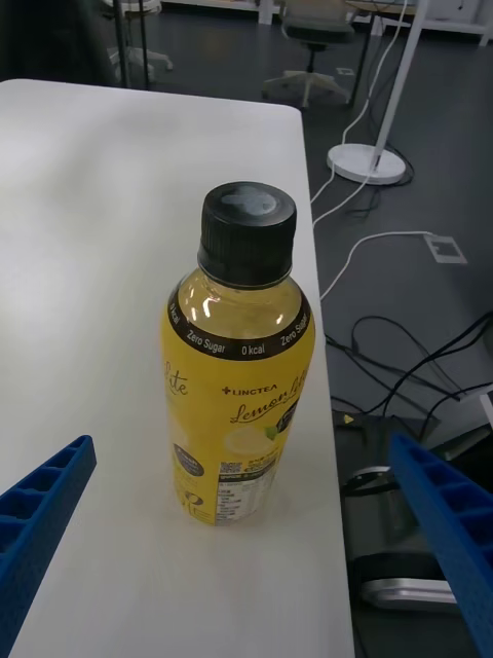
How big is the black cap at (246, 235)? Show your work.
Real span ≈ 3.4 cm
Edges: (242, 287), (252, 182)
Apparent span = sqrt((252 - 242)^2 + (287 - 182)^2) = 105 px
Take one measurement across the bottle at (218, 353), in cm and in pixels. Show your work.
Real span ≈ 5.7 cm
Edges: (162, 353), (311, 353)
Apparent span = 311 - 162 = 149 px
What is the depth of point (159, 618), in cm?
21.9
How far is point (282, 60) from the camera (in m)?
3.986
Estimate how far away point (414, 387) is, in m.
1.276
